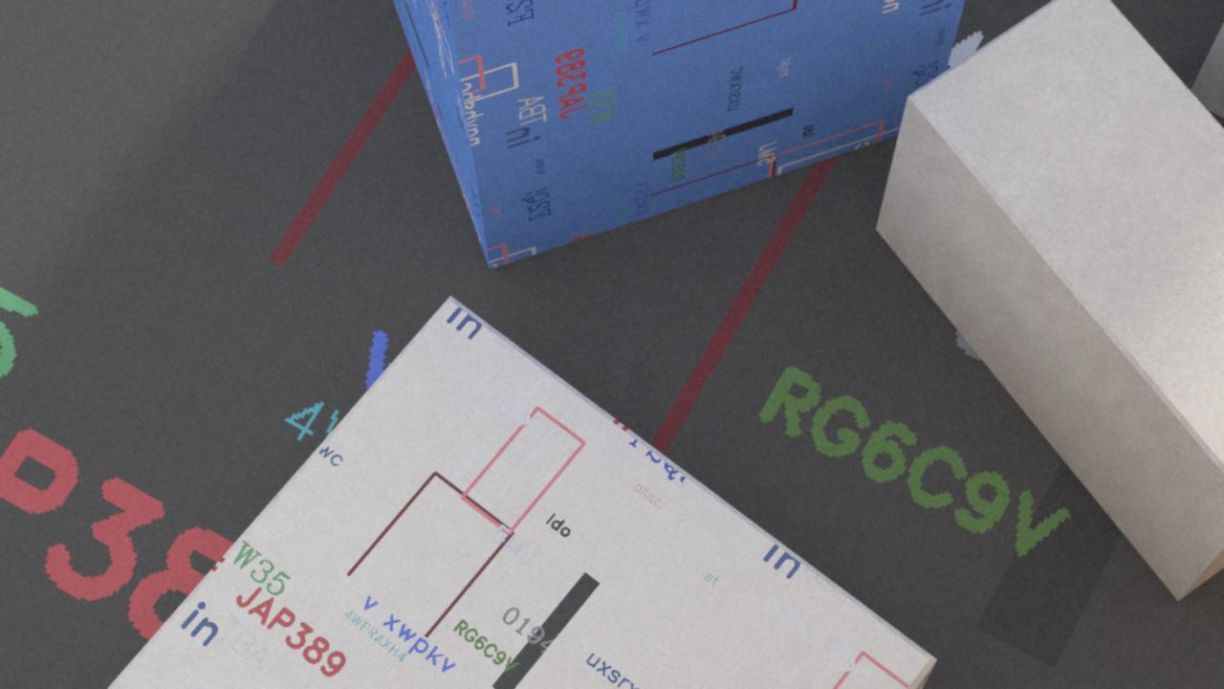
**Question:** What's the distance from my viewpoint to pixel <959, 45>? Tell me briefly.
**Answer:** 0.374 m, roughly.

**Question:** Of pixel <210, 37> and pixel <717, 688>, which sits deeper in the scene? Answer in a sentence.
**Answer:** Pixel <210, 37> is the farther one.

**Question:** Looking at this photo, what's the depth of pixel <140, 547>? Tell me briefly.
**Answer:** Around 0.346 m.

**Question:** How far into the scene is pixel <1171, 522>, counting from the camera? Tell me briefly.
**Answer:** Depth: 0.326 m.

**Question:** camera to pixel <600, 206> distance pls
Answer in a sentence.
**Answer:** Its depth is about 0.353 m.

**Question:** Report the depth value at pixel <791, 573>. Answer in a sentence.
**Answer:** Its depth is about 0.317 m.

